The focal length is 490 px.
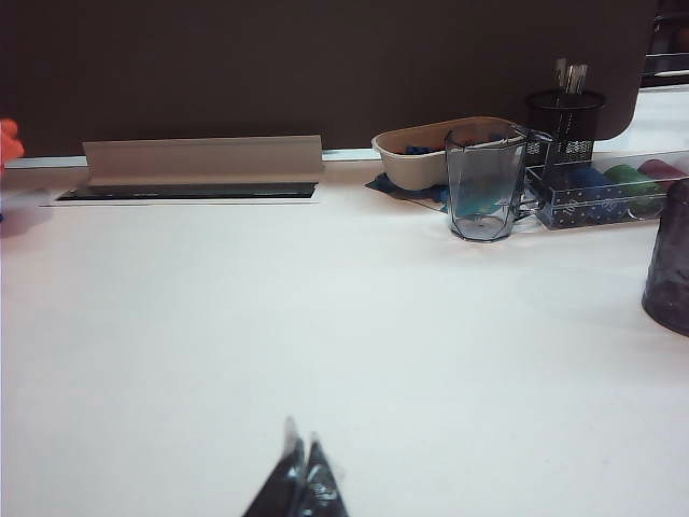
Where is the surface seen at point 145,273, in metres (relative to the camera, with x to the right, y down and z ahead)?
(-0.209, 0.016, 0.501)

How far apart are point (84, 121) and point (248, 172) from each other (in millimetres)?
273

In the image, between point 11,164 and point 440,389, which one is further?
point 11,164

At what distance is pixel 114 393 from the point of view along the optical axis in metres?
0.355

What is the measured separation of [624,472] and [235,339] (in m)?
0.280

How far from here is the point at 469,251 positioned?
1.603ft

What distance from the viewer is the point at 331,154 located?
0.757 m

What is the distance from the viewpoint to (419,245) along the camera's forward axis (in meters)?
0.507

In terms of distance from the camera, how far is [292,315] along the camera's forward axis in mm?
419

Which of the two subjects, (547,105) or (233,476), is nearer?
(233,476)

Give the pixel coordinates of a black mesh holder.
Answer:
(565, 120)

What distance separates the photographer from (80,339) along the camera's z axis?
0.411 m

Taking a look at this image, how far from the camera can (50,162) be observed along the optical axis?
2.657 feet

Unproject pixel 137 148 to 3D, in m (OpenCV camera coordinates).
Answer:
(-0.317, -0.162, 0.731)

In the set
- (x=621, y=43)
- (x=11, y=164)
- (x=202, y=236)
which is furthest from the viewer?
(x=11, y=164)

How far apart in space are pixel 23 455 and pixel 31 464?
12mm

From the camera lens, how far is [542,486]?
0.269 meters

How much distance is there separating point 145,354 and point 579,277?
1.221 feet
